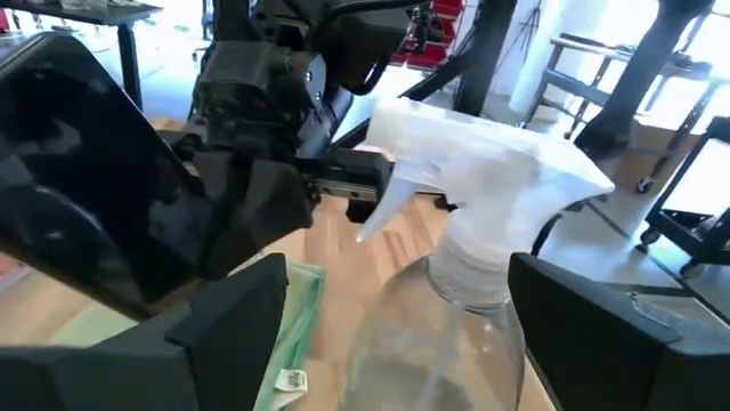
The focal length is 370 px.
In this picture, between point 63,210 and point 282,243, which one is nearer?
point 63,210

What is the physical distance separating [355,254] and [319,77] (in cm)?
25.4

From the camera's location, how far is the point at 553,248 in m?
2.173

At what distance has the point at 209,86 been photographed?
23.7 centimetres

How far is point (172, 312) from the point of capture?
70 millimetres

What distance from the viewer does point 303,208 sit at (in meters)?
0.263

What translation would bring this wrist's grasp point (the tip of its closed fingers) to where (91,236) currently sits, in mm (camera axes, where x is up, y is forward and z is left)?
(7, 55, 134)

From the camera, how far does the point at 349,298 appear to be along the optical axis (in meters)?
0.391

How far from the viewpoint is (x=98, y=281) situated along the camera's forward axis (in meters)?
0.172

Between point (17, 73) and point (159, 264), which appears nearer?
point (17, 73)

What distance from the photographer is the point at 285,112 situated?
0.811ft

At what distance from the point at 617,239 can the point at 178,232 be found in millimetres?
2841

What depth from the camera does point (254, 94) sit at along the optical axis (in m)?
0.230

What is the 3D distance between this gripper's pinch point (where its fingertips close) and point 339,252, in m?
0.350

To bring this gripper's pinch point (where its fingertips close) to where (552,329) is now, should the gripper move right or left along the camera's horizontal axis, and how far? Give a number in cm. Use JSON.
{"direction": "right", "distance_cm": 3.3}

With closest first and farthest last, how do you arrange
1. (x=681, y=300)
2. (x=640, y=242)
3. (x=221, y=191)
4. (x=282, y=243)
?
(x=221, y=191)
(x=282, y=243)
(x=681, y=300)
(x=640, y=242)

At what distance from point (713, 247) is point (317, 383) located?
2.694 meters

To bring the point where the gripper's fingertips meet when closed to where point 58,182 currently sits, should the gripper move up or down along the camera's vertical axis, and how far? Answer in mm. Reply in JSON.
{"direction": "up", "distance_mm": 30}

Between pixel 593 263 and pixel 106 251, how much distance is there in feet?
7.897

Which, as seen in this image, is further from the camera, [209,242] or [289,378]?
[289,378]

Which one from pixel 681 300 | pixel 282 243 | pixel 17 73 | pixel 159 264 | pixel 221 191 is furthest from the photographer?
pixel 681 300

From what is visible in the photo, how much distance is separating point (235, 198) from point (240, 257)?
1.61 inches

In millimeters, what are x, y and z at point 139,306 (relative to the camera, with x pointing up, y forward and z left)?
(-52, 195, 122)

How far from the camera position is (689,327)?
6.3 cm

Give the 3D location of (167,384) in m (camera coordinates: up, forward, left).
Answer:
(-0.025, 0.052, 0.029)

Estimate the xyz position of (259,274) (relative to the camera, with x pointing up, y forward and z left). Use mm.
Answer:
(-16, 89, 26)

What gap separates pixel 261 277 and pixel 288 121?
0.184 metres
